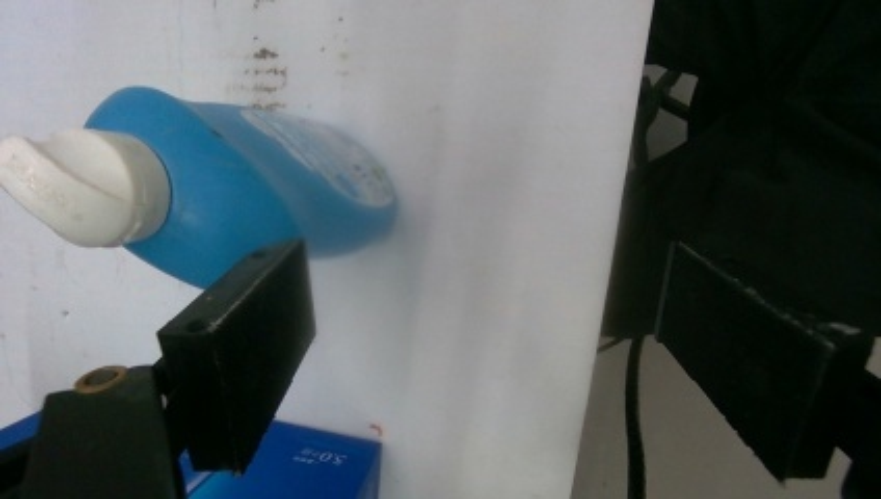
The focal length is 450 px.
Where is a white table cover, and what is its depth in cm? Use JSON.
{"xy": [499, 156], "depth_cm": 28.5}
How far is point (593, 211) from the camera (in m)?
0.283
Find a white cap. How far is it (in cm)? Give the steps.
Pixel: (79, 188)
Endpoints: (86, 129), (86, 246)
Size in pixels = 246 − 129 = 117 px
True size ≈ 3.1 cm
Depth = focal length × true size / size in pixels = 450 × 3.1 / 117 = 11.9 cm
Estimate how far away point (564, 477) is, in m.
0.317
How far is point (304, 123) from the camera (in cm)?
26.8
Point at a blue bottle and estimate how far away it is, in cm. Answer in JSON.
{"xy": [258, 192], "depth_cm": 15.1}
